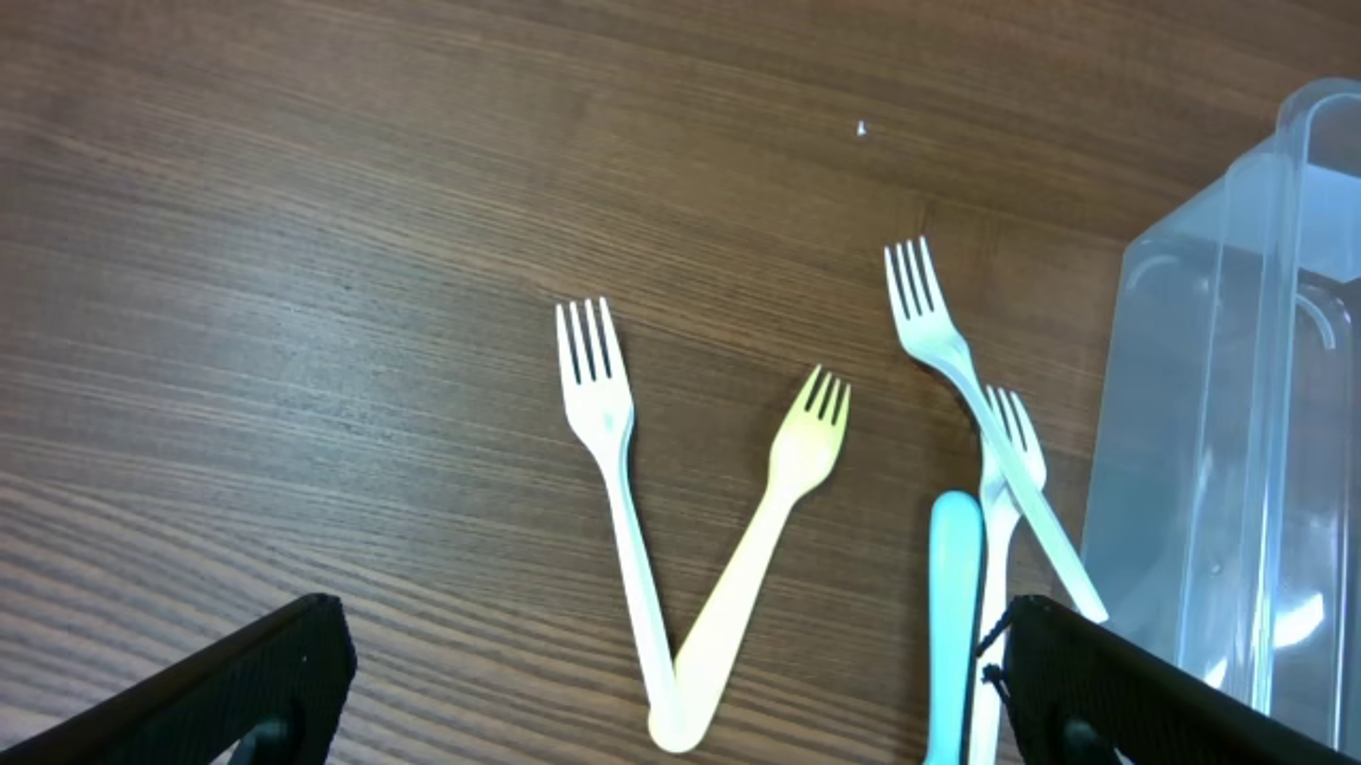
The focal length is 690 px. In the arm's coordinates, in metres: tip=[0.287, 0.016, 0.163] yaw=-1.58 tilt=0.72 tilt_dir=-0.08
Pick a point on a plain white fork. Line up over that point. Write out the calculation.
Plain white fork: pixel (598, 396)
Where the gripper would land: (647, 588)
Error right in the image ≈ -0.022 m
Error up in the image ≈ 0.073 m
Image right, in the arm's axes = (cos(yaw), sin(yaw)) = (cos(-1.58), sin(-1.58)) = (-0.009, -1.000)
Image up, in the arm's axes = (-sin(yaw), cos(yaw)) = (1.000, -0.009)
Move = error right * image right + error up * image up = -0.022 * (-0.009, -1.000) + 0.073 * (1.000, -0.009) = (0.073, 0.021) m
Goal = tip + move = (0.287, 0.016) + (0.073, 0.021) = (0.360, 0.037) m
Distance to move = sqrt(0.073^2 + 0.021^2) = 0.076 m
Already lined up (within 0.02 m)? 0.076 >= 0.02, so no
